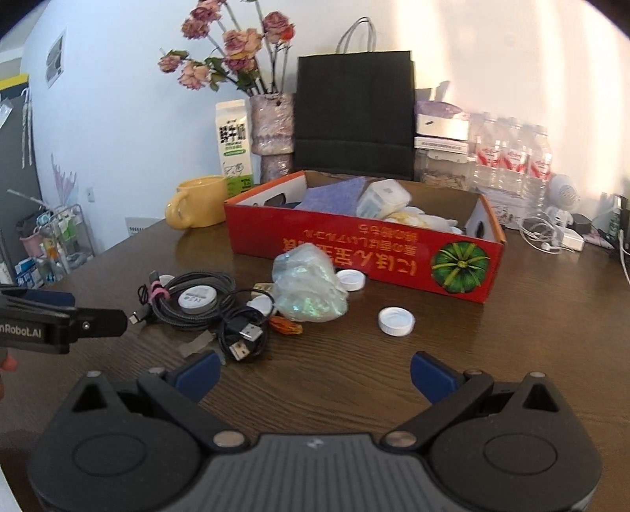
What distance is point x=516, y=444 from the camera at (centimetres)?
4.6 centimetres
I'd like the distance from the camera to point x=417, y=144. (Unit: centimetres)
46.1 centimetres
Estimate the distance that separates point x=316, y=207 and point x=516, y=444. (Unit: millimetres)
386 millimetres
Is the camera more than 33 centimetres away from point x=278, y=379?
no
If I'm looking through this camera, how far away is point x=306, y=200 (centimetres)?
41.6 centimetres
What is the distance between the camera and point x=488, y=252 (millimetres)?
246 millimetres
